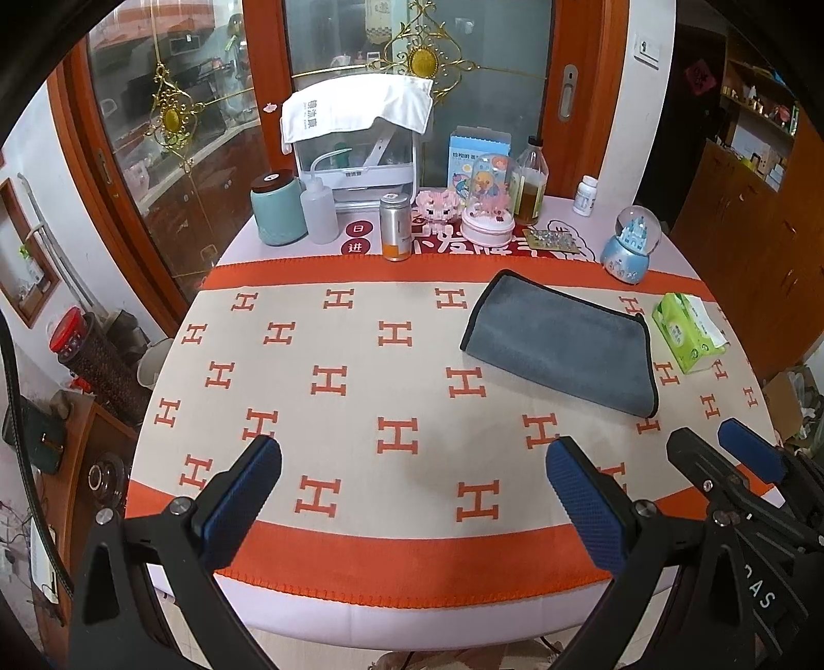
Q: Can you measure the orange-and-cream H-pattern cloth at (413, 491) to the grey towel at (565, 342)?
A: 29.2 centimeters
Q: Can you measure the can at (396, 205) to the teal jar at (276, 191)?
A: 23.5 centimeters
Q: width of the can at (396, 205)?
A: 5.1 centimeters
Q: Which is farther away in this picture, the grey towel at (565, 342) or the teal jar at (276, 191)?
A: the teal jar
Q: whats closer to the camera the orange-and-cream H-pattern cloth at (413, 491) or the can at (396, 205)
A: the orange-and-cream H-pattern cloth
